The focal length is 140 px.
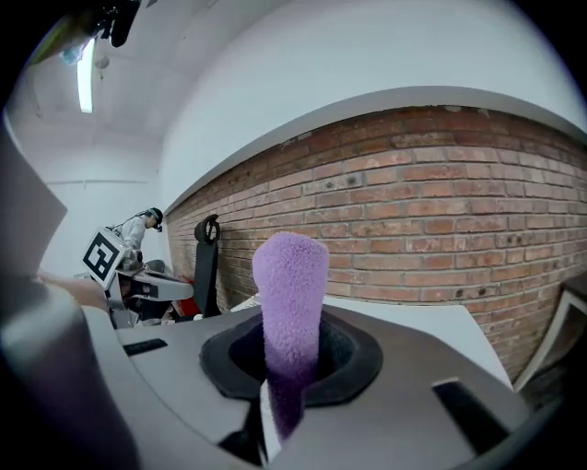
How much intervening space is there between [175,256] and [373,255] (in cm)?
263.5

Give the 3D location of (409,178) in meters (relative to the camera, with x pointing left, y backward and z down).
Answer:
(-0.380, -0.357, -0.185)

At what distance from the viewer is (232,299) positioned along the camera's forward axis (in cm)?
96.1

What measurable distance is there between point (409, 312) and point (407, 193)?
39.6cm

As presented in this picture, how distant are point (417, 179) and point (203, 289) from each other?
1071 millimetres

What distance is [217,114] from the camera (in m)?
0.662

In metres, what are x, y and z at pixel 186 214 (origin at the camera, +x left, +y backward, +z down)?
(1.228, -1.363, -0.236)

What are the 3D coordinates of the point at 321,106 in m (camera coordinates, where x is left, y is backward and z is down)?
(-0.088, -0.346, -0.413)

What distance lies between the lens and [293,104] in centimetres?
39.3

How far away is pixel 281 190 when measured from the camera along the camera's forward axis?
629mm

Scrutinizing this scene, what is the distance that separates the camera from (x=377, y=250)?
0.440m

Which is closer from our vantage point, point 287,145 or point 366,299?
point 366,299

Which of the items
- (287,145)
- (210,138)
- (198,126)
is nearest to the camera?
(287,145)

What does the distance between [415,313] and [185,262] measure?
2173mm

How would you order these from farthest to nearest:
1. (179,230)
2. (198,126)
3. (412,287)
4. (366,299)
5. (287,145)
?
1. (179,230)
2. (198,126)
3. (287,145)
4. (366,299)
5. (412,287)

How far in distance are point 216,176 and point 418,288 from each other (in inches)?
47.84

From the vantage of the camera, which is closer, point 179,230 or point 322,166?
point 322,166

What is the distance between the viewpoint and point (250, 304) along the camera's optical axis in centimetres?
46.8

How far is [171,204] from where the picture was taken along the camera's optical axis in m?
1.308

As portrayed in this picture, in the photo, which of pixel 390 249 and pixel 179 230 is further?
pixel 179 230

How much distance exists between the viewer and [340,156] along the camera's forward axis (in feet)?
1.545

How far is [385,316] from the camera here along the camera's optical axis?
0.363 metres

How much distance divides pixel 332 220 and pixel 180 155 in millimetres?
1625
